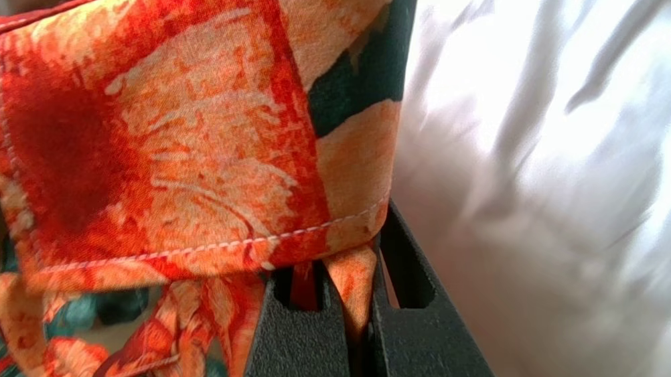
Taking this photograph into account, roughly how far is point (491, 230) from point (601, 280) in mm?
51

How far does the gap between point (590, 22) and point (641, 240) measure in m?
0.10

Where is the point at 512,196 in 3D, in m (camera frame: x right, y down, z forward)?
(0.083, 0.004, 0.209)

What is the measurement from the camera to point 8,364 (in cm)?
25.7

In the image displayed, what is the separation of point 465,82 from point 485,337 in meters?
0.12

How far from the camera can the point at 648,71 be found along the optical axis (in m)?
0.20

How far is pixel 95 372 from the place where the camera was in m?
0.20

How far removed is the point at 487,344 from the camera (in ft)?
0.68

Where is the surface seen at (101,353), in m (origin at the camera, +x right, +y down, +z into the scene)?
(-0.117, 0.083, 0.206)

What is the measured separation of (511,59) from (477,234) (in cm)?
8.7

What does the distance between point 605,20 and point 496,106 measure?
63mm

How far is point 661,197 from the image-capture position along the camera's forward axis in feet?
0.65

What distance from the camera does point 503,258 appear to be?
208 millimetres

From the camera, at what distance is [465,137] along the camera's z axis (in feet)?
0.70

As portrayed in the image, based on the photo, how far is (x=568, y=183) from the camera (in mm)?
206

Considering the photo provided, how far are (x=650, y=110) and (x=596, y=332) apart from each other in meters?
0.10

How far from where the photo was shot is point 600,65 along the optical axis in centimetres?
20.9

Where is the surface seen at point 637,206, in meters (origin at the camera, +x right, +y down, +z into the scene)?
(0.133, 0.008, 0.200)
